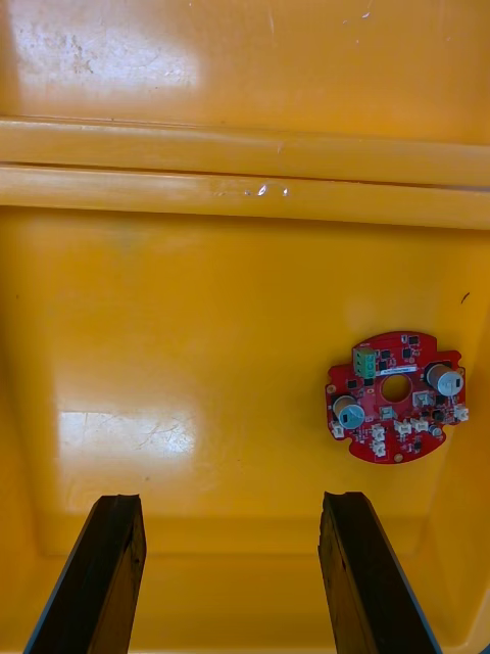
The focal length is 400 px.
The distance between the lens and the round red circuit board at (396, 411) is 26 cm.
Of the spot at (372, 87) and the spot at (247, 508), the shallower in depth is the spot at (372, 87).
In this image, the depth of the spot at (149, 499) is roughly 29 cm.
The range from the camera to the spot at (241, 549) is 31 cm.
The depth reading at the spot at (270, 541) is 31 cm.
